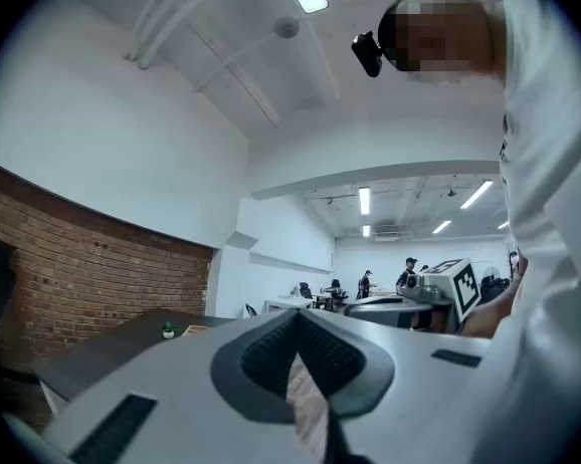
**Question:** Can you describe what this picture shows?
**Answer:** A wide-angle view from a gripper shows a large white room with a brick lower wall, a dark table on the left, a person in a white top close by on the right, and other people near desks in the background.

**Question:** Does the surface at (x=355, y=275) fall at a range of less than 920 cm from the camera? True or false?
**Answer:** true

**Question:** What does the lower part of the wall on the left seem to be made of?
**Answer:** It seems to be made of reddish-brown bricks.

**Question:** How much distance separates the camera from the box at (x=195, y=327), in cm? Leave out the unit.
**Answer:** 70

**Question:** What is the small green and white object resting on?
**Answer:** The dark tabletop

**Question:** The surface at (x=421, y=171) — depth, in cm? Leave out the unit.
**Answer:** 101

